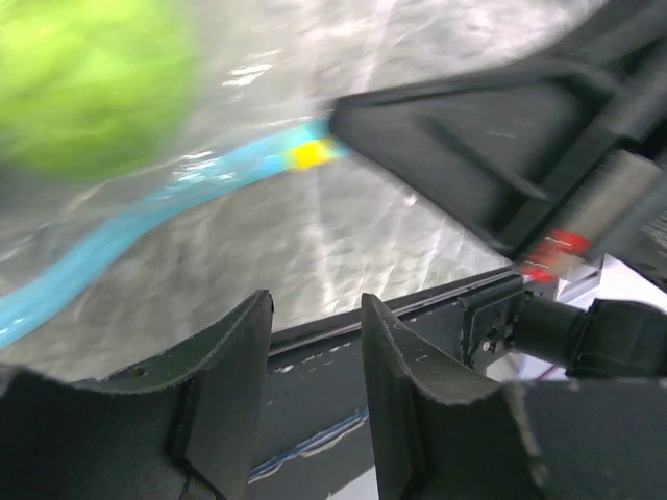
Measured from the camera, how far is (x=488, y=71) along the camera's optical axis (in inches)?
5.26

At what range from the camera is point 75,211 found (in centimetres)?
15.7

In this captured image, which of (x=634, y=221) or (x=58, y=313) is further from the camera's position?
(x=58, y=313)

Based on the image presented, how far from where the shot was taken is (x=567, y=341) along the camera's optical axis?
0.377 metres

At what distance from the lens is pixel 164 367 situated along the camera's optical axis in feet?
0.257

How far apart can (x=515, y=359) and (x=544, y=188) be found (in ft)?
1.274

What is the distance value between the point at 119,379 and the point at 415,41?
0.267 meters

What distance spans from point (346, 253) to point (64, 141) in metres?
0.161

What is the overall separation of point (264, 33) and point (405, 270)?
7.30 inches

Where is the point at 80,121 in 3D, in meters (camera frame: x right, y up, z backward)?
(-0.095, 0.050, -0.152)

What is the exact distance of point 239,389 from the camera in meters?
0.098

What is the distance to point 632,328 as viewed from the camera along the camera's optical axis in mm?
337

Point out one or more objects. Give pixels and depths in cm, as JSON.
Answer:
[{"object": "teal-blue zip strip", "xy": [156, 208], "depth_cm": 17.8}]

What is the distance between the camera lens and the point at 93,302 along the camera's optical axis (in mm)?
168

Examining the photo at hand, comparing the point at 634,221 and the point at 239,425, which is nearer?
the point at 239,425

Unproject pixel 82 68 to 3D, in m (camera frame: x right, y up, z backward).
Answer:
(-0.092, 0.068, -0.150)

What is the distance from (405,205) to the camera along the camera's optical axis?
0.291 m

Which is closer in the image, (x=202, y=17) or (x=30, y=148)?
(x=30, y=148)
